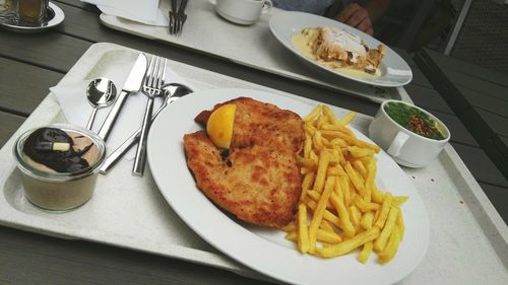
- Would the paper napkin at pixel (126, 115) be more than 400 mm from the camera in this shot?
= Yes.
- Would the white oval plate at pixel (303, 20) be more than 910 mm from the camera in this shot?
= Yes.
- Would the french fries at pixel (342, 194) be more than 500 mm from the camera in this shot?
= Yes.
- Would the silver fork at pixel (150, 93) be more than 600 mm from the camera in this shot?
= Yes.
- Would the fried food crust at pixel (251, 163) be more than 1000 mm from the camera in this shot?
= No.
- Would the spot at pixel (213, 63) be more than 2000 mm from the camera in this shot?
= No.
